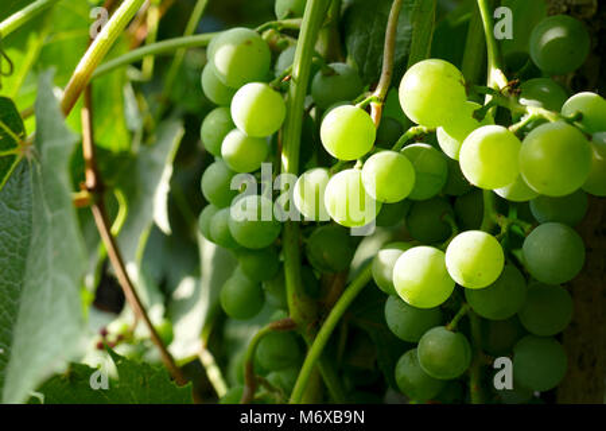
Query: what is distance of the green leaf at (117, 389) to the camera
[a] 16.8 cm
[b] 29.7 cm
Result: [b] 29.7 cm
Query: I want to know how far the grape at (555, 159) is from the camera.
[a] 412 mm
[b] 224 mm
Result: [b] 224 mm
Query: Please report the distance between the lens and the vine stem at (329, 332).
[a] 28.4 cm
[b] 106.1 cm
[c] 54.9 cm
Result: [a] 28.4 cm
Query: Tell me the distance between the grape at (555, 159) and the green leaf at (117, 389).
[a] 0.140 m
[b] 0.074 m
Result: [a] 0.140 m
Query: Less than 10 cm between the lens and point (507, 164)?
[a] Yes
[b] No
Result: [b] No
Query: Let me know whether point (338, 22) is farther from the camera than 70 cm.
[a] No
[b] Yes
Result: [a] No
